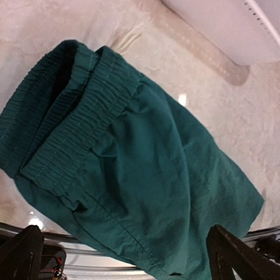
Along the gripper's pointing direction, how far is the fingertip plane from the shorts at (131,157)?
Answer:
127 millimeters.
